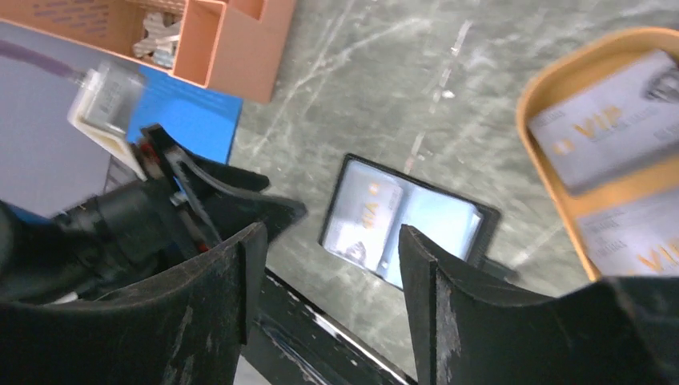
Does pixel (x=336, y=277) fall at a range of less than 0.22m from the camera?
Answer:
No
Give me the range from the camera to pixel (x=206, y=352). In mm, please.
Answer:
85mm
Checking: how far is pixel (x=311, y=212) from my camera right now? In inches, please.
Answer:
15.3in
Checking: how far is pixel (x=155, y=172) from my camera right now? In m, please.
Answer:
0.232m
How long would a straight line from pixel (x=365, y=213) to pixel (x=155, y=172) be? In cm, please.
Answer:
18.4cm
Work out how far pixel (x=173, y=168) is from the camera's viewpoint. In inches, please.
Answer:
8.5in
